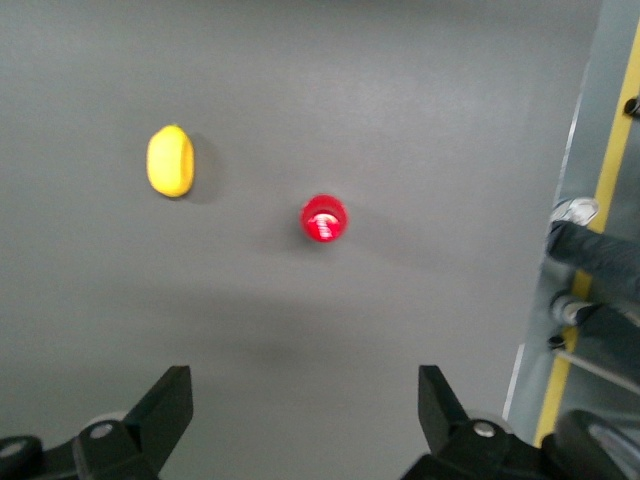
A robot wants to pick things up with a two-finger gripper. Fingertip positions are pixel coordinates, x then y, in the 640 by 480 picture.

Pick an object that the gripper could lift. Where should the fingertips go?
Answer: [[140, 154], [210, 167]]

